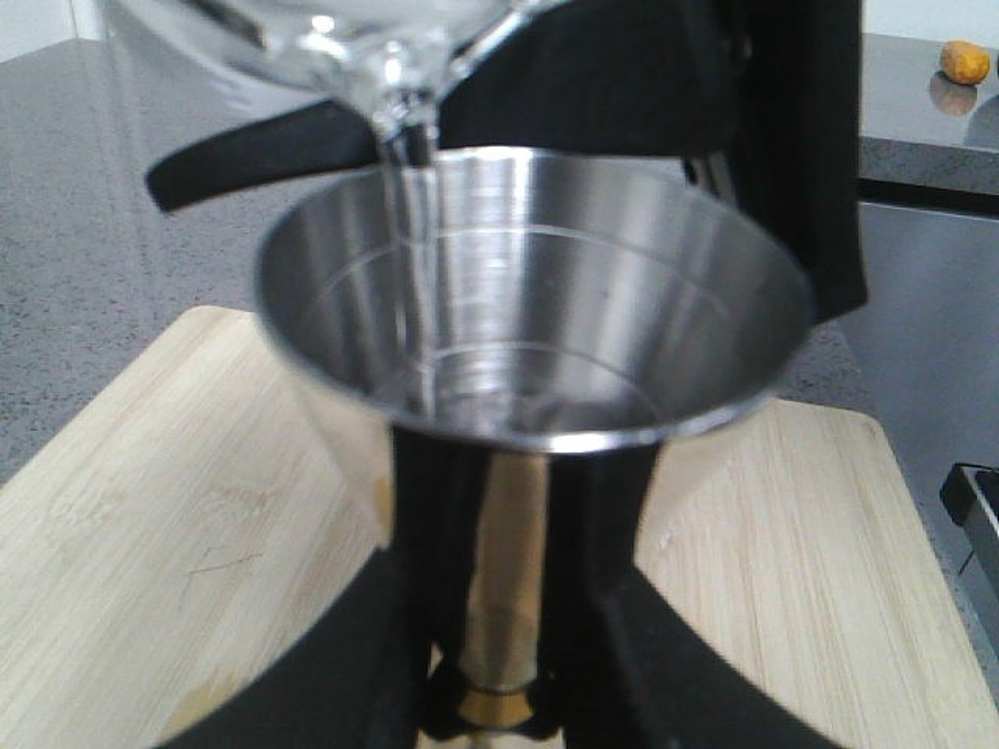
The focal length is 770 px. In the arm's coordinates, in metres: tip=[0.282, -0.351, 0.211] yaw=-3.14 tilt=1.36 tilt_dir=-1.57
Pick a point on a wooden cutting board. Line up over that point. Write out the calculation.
Wooden cutting board: at (181, 531)
Going straight down, the gripper lands at: (497, 562)
Offset right in the image ≈ -0.086 m
Offset up in the image ≈ 0.076 m
Image right, in the arm's axes = (cos(yaw), sin(yaw)) = (cos(-3.14), sin(-3.14)) = (-1.000, -0.002)
Image up, in the arm's axes = (-sin(yaw), cos(yaw)) = (0.002, -1.000)
Move = offset right × image right + offset up × image up = -0.086 × (-1.000, -0.002) + 0.076 × (0.002, -1.000) = (0.086, -0.076) m
Goal = tip + move = (0.282, -0.351) + (0.086, -0.076) = (0.368, -0.427) m
Distance to move = √(0.086² + (-0.076)²) = 0.115 m
Already lined up (within 0.02 m)? 0.115 ≥ 0.02, so no
